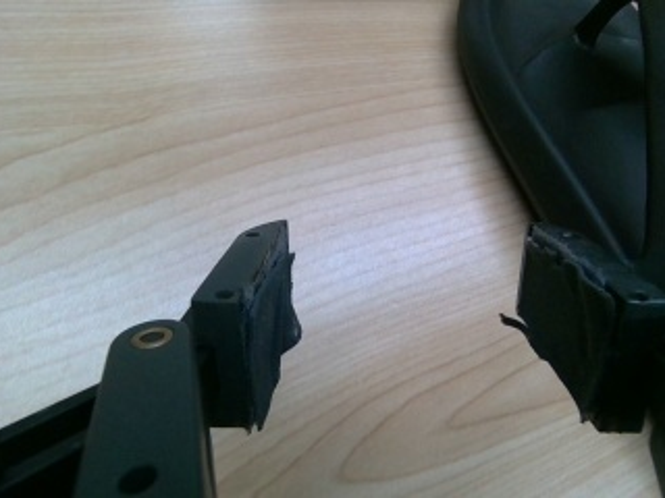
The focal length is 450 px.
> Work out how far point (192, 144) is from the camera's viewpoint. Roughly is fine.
roughly 16cm
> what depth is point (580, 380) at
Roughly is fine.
roughly 8cm
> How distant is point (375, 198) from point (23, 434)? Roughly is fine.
roughly 13cm
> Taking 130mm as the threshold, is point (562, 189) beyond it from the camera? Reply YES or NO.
YES
